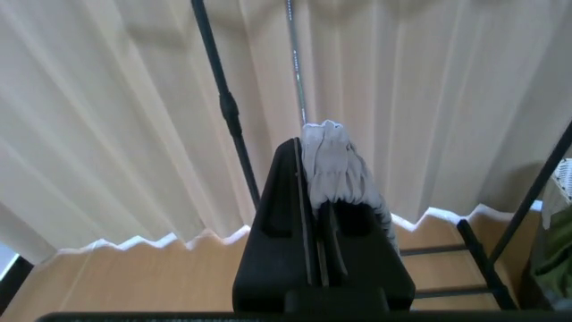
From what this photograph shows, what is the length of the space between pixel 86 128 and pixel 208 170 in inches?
15.70

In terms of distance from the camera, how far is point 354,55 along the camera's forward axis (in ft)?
2.589

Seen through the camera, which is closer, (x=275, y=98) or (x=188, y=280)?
(x=275, y=98)

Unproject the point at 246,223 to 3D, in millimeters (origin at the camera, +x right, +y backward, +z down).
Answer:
(-183, -1320, 283)

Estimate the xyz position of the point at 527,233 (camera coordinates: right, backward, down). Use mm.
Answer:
(933, -1136, 283)

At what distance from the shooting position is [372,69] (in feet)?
2.607

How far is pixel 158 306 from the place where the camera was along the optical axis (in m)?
1.189

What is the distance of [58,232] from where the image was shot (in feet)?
4.367

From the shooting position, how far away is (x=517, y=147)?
0.997 m

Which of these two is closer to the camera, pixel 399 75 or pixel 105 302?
pixel 399 75

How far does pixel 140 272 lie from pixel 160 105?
860 millimetres

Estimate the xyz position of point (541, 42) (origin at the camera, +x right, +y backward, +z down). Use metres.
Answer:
(0.647, -0.750, -0.300)

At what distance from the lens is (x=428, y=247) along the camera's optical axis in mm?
1191

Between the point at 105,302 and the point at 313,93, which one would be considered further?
the point at 105,302

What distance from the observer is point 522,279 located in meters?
1.000

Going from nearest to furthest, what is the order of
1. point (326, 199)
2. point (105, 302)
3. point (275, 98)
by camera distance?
point (326, 199) → point (275, 98) → point (105, 302)

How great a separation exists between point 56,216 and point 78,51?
0.850 metres

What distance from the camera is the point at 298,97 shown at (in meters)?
0.834

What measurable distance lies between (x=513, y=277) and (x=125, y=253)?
1.609 metres

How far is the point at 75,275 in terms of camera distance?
1345 millimetres

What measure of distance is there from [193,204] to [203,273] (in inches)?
12.07

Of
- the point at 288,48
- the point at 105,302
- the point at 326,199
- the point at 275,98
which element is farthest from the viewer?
the point at 105,302

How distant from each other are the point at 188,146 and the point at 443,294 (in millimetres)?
1035
